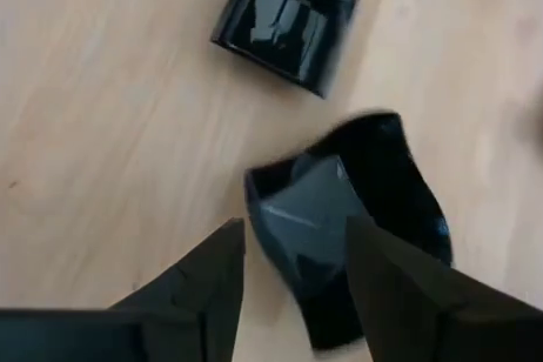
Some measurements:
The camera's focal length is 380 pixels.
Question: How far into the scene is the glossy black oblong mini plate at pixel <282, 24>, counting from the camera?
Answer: around 0.187 metres

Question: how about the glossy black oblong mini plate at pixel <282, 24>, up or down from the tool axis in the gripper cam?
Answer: up

